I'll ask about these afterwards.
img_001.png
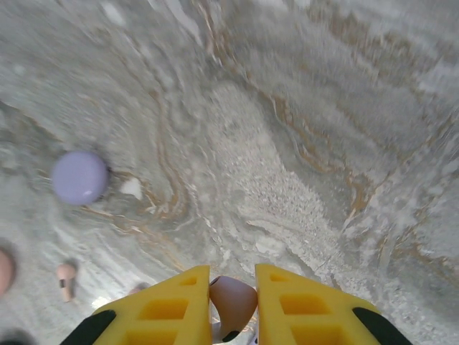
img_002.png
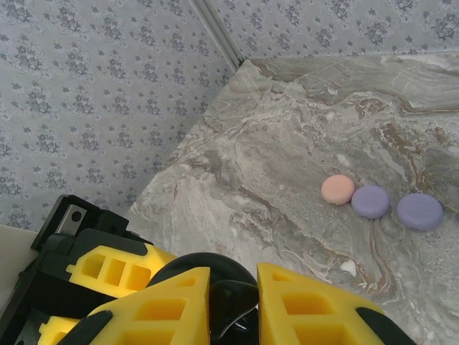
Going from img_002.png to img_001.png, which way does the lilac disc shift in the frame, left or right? left
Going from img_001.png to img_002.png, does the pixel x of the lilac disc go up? yes
